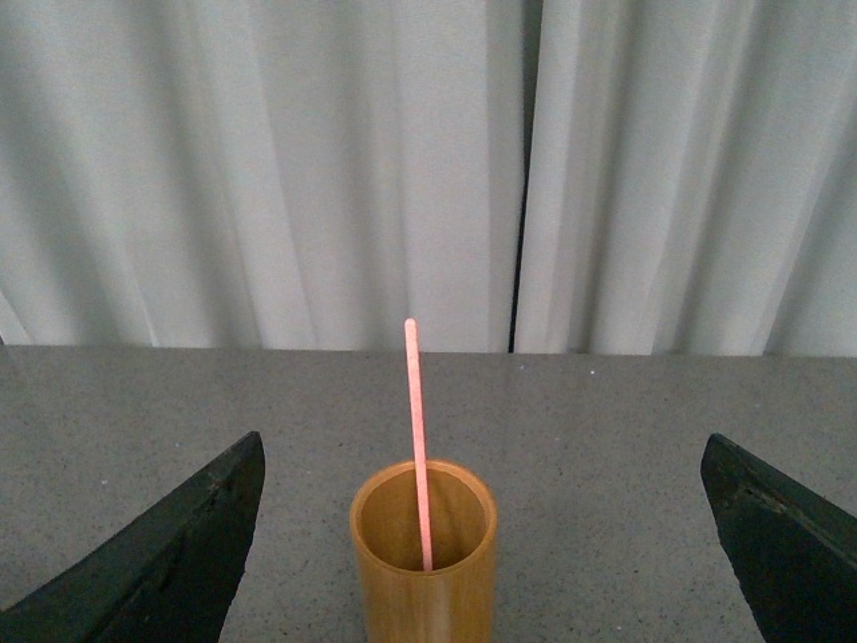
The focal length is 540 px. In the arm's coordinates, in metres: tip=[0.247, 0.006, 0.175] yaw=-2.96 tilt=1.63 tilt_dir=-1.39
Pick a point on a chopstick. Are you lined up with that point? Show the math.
Chopstick: at (418, 442)
Going straight down, the gripper lands: below the picture
Gap right in the picture ≈ -0.019 m
Gap up in the picture ≈ 0.165 m
Picture right, in the arm's axes = (cos(yaw), sin(yaw)) = (cos(-2.96), sin(-2.96)) = (-0.984, -0.181)
Picture up, in the arm's axes = (-sin(yaw), cos(yaw)) = (0.181, -0.984)
Move = gap right * picture right + gap up * picture up = -0.019 * (-0.984, -0.181) + 0.165 * (0.181, -0.984) = (0.049, -0.159) m
New position = tip + move = (0.247, 0.006) + (0.049, -0.159) = (0.296, -0.153) m
Distance to move = sqrt(0.049^2 + (-0.159)^2) = 0.166 m
Lined up (within 0.02 m)? 0.166 >= 0.02, so no
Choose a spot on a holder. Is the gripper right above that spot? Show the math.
Holder: at (423, 552)
Going straight down, the gripper lands: below the picture
Gap right in the picture ≈ -0.018 m
Gap up in the picture ≈ 0.145 m
Picture right, in the arm's axes = (cos(yaw), sin(yaw)) = (cos(-2.96), sin(-2.96)) = (-0.984, -0.181)
Picture up, in the arm's axes = (-sin(yaw), cos(yaw)) = (0.181, -0.984)
Move = gap right * picture right + gap up * picture up = -0.018 * (-0.984, -0.181) + 0.145 * (0.181, -0.984) = (0.044, -0.139) m
New position = tip + move = (0.247, 0.006) + (0.044, -0.139) = (0.291, -0.133) m
Distance to move = sqrt(0.044^2 + (-0.139)^2) = 0.146 m
Lined up (within 0.02 m)? 0.146 >= 0.02, so no
